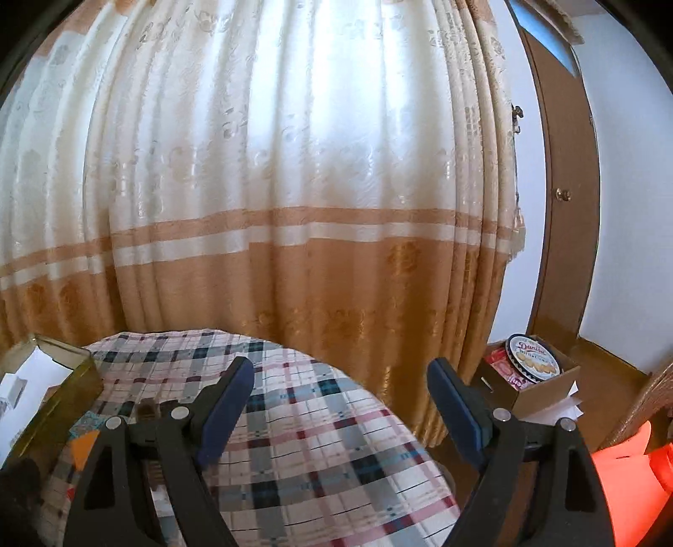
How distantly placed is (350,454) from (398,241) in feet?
1.613

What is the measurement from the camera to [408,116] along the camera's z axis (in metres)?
0.485

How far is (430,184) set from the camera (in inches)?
19.67

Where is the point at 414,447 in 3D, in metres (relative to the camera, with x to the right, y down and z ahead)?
(0.064, 0.133, 0.182)

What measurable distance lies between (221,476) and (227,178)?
379mm

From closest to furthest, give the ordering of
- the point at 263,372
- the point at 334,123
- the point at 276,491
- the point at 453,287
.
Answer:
1. the point at 276,491
2. the point at 263,372
3. the point at 334,123
4. the point at 453,287

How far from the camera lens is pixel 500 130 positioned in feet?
1.495

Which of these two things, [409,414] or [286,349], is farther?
[409,414]

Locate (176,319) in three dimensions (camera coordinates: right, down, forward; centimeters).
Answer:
(-29.3, 5.3, 39.6)

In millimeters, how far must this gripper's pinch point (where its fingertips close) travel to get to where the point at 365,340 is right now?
476

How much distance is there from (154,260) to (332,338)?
41.6 cm

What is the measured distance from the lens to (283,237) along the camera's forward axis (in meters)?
0.427

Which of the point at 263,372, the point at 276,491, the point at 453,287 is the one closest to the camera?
the point at 276,491

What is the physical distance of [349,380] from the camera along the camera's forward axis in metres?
0.278

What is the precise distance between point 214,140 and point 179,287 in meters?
0.255

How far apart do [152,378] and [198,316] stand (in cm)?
17.1

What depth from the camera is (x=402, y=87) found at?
447mm

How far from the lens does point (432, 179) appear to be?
1.611ft

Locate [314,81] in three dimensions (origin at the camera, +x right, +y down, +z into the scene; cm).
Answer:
(-4.9, -40.6, 38.2)

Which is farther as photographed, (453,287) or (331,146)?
(453,287)

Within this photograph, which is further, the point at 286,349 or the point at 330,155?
the point at 330,155

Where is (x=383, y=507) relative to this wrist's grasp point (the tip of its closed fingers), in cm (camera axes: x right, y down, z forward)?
(2.9, 11.5, 0.1)

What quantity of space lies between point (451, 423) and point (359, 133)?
0.518 meters

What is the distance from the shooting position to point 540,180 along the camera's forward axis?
73.7cm

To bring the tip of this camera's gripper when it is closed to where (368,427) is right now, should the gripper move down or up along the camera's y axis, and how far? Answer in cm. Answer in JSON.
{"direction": "down", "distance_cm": 8.7}

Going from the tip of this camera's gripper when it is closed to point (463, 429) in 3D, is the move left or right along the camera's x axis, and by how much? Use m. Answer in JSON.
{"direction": "right", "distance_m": 0.041}

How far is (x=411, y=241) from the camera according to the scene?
1.921 ft
